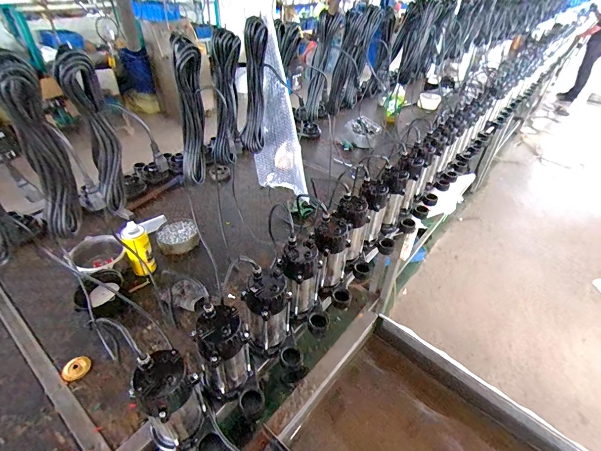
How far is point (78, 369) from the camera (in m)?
0.764
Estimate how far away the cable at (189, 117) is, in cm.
82.1
